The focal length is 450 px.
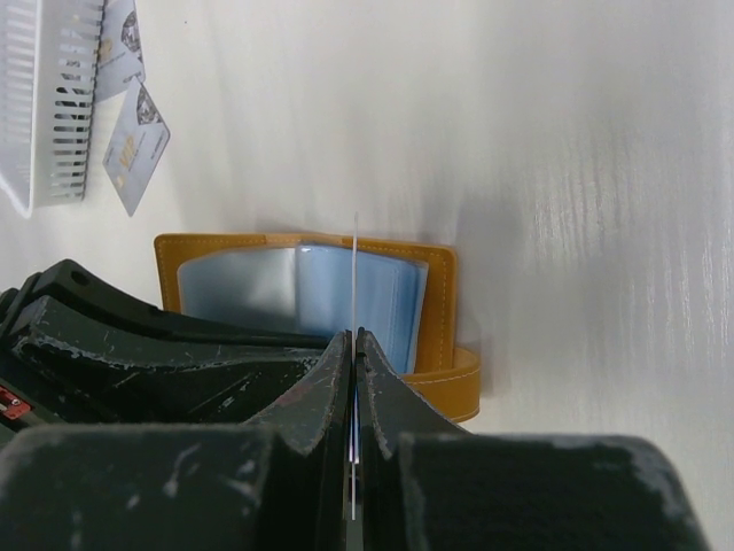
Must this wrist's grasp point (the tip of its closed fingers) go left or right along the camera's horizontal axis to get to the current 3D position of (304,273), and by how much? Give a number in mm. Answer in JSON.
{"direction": "left", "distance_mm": 26}

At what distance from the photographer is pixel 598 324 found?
5.88 inches

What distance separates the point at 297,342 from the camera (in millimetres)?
201

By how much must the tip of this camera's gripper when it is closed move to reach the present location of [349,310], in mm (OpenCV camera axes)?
(-4, -6, 54)

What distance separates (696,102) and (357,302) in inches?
5.32

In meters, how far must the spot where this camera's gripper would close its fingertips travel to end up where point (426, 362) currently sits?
0.05

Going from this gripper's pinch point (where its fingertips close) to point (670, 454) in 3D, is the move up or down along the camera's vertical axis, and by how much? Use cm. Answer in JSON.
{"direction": "down", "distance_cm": 3.6}

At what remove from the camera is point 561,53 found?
0.14 meters

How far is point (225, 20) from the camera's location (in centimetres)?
23.1

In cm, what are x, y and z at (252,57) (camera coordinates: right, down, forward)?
(-5.7, -11.1, 22.4)

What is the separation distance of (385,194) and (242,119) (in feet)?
0.33

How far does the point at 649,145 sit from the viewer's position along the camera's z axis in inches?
5.17

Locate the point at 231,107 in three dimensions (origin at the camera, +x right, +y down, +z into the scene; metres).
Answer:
(-0.073, -0.093, 0.241)

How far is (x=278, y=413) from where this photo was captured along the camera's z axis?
3.20 inches

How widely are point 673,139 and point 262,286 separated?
0.17 metres

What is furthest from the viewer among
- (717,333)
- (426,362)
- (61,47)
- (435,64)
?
(61,47)

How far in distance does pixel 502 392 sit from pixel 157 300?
0.26 meters

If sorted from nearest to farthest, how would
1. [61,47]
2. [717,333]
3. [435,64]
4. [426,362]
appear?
[717,333], [435,64], [426,362], [61,47]

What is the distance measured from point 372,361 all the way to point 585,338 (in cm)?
8.4

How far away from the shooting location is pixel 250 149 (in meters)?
0.24

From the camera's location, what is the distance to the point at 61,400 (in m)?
0.15

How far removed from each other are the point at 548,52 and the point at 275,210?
145mm

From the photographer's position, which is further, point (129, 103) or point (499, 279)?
point (129, 103)

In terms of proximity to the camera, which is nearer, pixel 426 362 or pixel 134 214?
pixel 426 362

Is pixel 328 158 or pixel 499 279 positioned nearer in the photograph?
pixel 499 279

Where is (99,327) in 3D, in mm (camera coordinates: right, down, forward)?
(-98, 18, 164)

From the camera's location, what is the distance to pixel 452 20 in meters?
0.16
